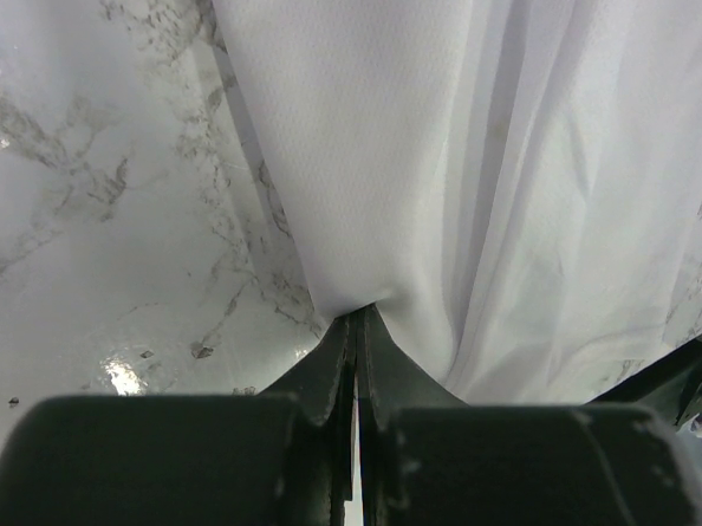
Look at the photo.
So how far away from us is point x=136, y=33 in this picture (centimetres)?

Approx. 8.7 cm.

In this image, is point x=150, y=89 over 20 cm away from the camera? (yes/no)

No.

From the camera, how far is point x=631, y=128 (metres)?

Approx. 0.170 m.

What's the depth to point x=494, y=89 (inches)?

Approx. 5.2 in.

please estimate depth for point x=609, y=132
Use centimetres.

Approx. 16.3 cm.

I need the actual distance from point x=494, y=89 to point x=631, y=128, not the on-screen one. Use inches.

Approx. 3.0 in.

